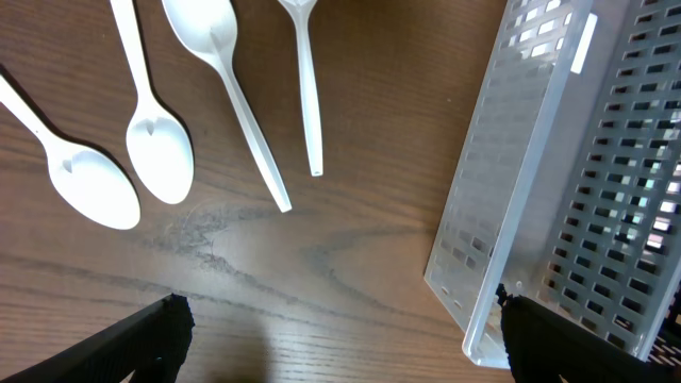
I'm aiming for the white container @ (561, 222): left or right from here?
right
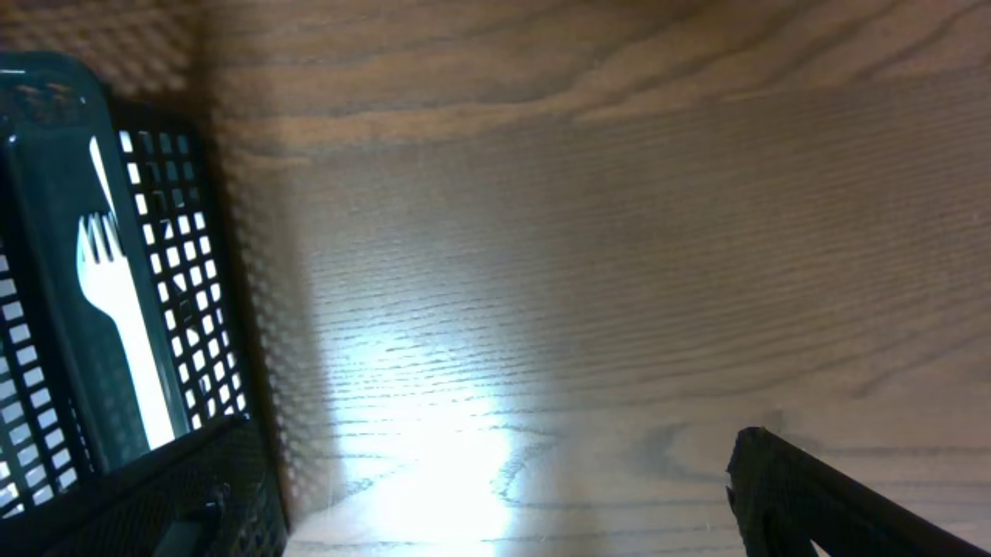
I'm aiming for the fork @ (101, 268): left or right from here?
left
